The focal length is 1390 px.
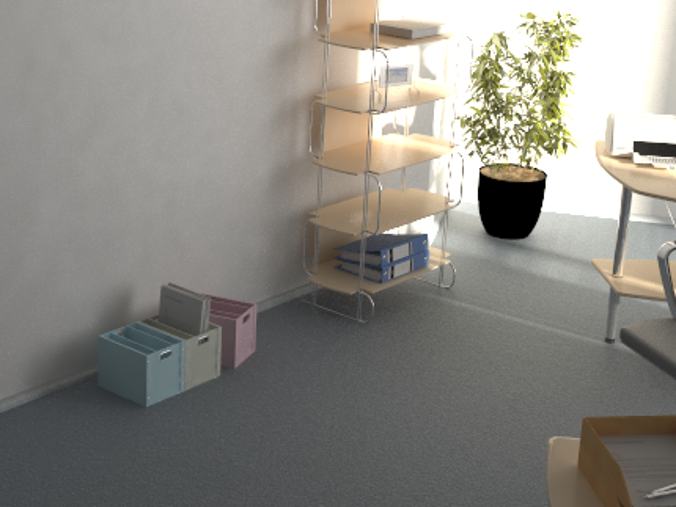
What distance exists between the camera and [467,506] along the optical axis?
4.31 m

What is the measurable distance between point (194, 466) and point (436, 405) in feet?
3.16

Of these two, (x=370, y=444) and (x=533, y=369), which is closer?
(x=370, y=444)

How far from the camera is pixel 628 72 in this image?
274 inches

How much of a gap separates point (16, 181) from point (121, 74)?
55cm

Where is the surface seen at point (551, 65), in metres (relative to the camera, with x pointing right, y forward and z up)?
(1.02, 6.61, 0.90)

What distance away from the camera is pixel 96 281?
16.3 feet

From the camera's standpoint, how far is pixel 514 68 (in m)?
6.70

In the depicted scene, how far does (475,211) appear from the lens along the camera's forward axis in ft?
23.5

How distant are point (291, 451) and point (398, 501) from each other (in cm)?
45

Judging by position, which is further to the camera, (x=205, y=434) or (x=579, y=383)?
(x=579, y=383)

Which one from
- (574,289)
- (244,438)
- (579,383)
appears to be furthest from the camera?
(574,289)

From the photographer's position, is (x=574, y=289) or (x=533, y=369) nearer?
(x=533, y=369)

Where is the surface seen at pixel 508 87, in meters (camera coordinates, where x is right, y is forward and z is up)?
(0.81, 6.56, 0.79)

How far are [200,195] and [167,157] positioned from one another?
0.25 m

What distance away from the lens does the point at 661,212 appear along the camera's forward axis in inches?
281

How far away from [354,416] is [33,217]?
1.29m

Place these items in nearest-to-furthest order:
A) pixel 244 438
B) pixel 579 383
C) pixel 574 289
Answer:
pixel 244 438, pixel 579 383, pixel 574 289

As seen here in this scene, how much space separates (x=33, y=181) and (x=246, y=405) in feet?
3.50

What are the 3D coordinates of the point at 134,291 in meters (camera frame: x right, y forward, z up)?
(-0.75, 5.14, -0.14)

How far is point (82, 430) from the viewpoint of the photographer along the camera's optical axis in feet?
15.2

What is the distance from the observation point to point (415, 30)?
18.0 ft

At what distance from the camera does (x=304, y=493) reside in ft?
14.2
